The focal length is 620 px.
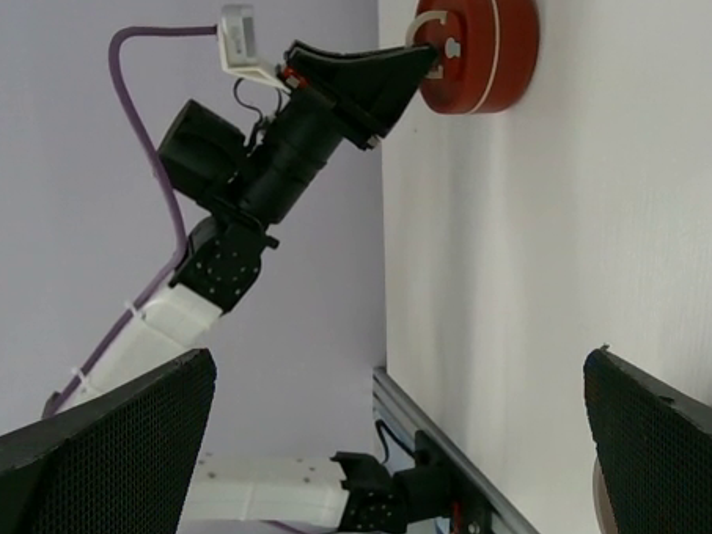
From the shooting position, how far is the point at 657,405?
100 mm

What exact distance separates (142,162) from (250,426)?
43.1 cm

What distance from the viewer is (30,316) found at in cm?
86.8

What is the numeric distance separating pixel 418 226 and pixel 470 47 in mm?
326

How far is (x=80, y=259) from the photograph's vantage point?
0.871 meters

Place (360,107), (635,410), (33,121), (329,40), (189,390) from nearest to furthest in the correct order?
(635,410)
(189,390)
(360,107)
(33,121)
(329,40)

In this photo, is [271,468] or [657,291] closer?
[657,291]

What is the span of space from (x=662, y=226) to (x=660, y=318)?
0.195 ft

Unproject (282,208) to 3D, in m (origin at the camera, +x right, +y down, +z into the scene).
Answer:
(-0.063, -0.050, 0.539)

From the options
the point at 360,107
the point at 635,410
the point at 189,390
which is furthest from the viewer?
the point at 360,107

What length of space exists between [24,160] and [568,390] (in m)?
0.729

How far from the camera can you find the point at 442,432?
2.525 feet

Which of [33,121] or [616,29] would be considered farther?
[33,121]

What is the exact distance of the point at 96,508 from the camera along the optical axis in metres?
0.095

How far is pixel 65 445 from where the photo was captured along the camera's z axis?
0.089 meters

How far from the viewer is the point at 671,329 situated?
37.5 cm

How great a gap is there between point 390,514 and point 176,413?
61.9cm

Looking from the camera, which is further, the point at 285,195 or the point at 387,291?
the point at 387,291

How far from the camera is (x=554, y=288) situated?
498 millimetres

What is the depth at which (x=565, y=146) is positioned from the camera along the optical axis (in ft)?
1.530

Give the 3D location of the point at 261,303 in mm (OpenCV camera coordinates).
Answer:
(-141, 57, 952)

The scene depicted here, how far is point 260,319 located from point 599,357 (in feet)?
2.784

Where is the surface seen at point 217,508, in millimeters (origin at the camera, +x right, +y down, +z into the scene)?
(-139, 245, 633)
